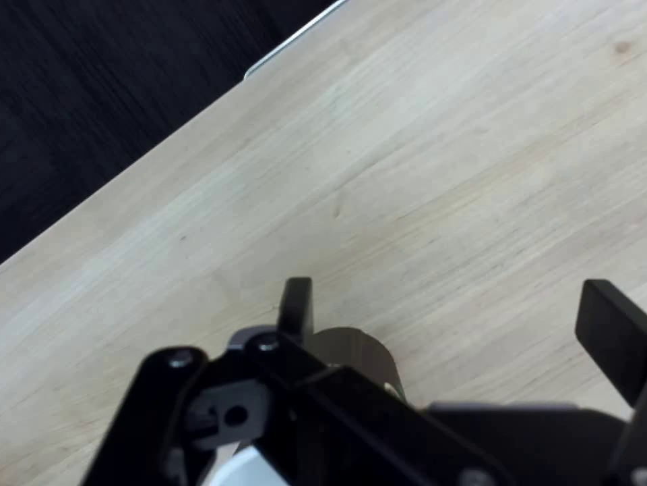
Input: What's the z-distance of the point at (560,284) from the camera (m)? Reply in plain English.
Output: The photo places the point at (560,284) at a depth of 0.246 metres.
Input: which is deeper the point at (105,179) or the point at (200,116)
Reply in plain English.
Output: Out of the point at (105,179) and the point at (200,116), the one further from the camera is the point at (105,179).
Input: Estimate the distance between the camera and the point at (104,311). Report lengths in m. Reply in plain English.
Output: The distance from the camera to the point at (104,311) comes out to 0.277 metres.
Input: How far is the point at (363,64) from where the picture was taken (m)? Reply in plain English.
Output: Looking through the camera, the point at (363,64) is about 0.228 metres away.
